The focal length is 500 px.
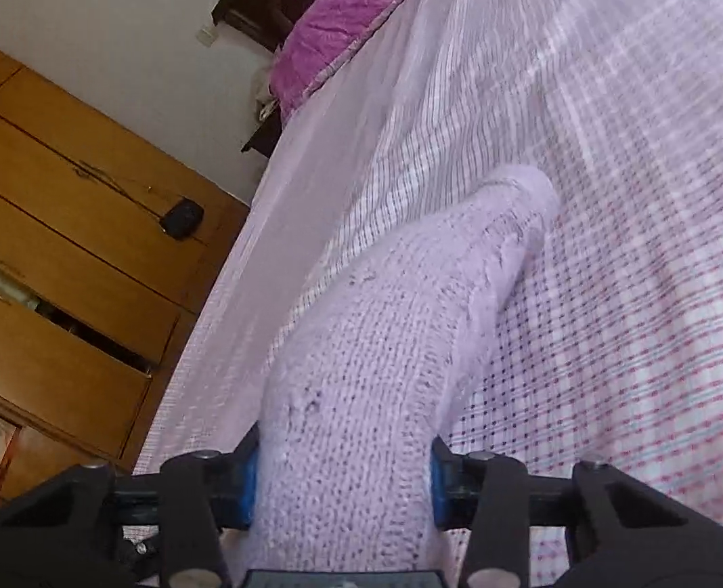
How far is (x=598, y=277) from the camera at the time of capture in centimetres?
22.8

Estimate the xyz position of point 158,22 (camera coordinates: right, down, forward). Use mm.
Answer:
(-964, -1321, 2050)

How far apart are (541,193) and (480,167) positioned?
0.383 feet

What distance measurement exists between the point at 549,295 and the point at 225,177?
2756 mm

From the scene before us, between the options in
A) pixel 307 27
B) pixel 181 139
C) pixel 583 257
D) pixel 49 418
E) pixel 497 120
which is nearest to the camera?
pixel 583 257

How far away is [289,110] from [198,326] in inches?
34.74

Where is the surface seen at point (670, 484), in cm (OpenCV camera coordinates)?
(10.6, 6.3, 14.0)

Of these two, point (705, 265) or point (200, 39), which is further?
point (200, 39)

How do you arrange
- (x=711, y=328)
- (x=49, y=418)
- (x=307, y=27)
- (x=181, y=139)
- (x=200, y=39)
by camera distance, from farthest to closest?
(x=181, y=139), (x=200, y=39), (x=49, y=418), (x=307, y=27), (x=711, y=328)

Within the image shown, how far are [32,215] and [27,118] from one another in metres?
0.634

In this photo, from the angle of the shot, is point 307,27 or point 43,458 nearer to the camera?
point 307,27

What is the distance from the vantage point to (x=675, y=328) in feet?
0.573

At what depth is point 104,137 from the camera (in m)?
2.429

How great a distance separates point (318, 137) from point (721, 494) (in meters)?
1.059

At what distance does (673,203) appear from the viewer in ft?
0.671

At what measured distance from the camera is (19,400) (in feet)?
5.562

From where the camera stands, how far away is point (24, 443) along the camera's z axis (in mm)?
1747

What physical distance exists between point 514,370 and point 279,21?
84.77 inches

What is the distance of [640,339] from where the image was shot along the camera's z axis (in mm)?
187

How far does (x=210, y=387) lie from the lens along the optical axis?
0.670m

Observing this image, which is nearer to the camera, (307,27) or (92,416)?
(307,27)

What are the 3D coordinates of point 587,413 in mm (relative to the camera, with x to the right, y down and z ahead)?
(93, 48, 190)

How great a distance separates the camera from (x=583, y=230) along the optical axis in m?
0.253
